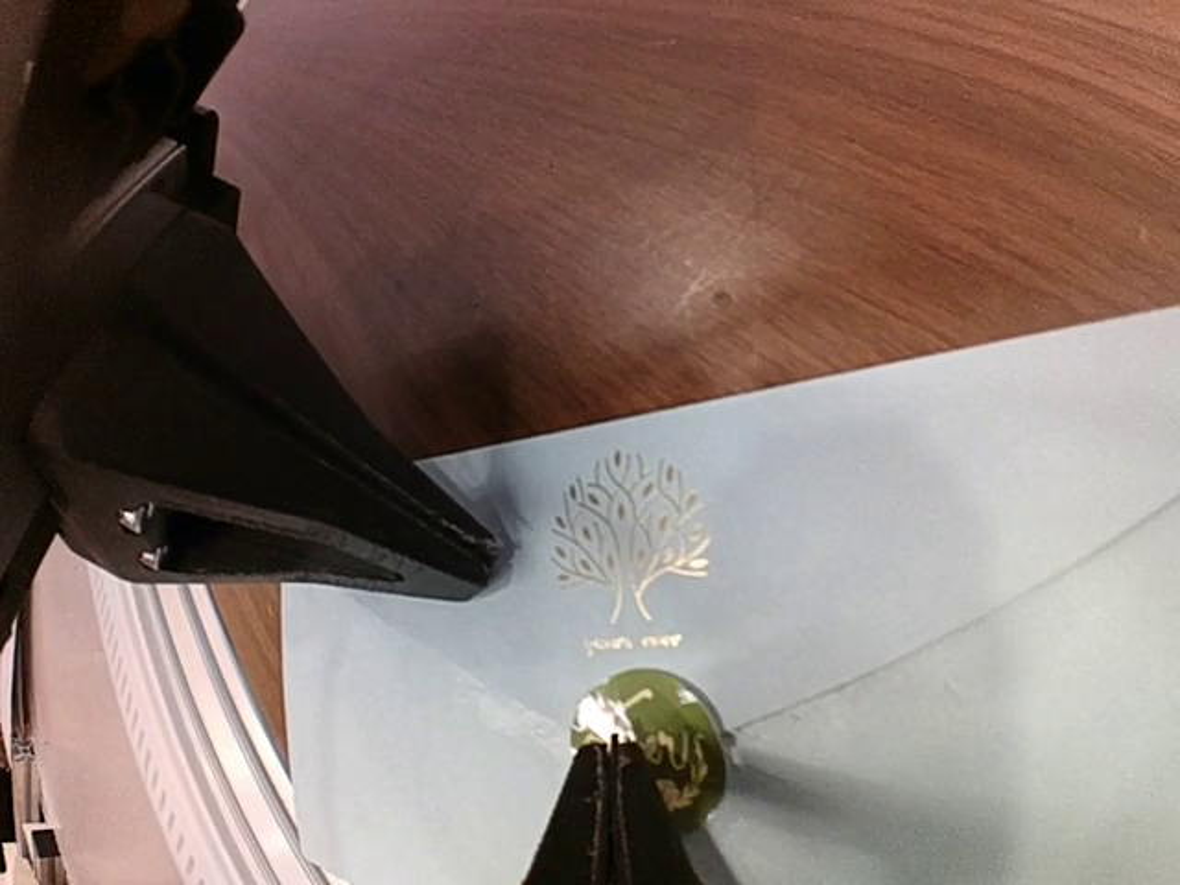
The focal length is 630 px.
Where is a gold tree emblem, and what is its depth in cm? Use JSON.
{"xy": [624, 526], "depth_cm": 10.7}
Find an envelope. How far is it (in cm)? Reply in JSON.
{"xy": [793, 548], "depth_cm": 9.1}
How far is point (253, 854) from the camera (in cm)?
15.4
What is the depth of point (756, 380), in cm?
10.0
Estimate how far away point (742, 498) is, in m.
0.097
